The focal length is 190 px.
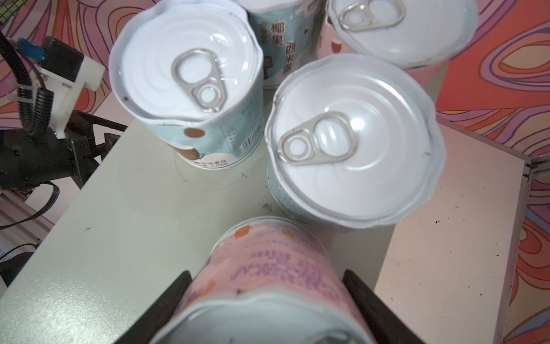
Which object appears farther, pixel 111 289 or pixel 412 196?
pixel 111 289

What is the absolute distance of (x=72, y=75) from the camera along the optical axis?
211 millimetres

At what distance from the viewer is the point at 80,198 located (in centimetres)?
14.0

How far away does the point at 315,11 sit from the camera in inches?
4.73

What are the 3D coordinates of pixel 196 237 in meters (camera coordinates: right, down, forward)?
(-0.046, 0.043, 0.133)

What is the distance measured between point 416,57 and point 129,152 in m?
0.19

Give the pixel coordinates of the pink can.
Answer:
[268, 256]

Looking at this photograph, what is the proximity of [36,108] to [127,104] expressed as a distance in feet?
0.61

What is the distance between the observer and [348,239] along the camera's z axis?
130mm

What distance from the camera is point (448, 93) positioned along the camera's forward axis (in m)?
0.50

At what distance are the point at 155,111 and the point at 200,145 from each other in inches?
1.03

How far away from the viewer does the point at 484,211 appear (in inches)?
18.60

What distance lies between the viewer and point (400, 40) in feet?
0.32

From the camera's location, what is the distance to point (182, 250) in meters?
0.13

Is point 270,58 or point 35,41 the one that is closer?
point 270,58

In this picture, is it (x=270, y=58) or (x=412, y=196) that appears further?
(x=270, y=58)

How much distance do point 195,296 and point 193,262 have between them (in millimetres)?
70

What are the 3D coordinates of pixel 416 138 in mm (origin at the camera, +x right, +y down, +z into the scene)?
(66, -13, 82)
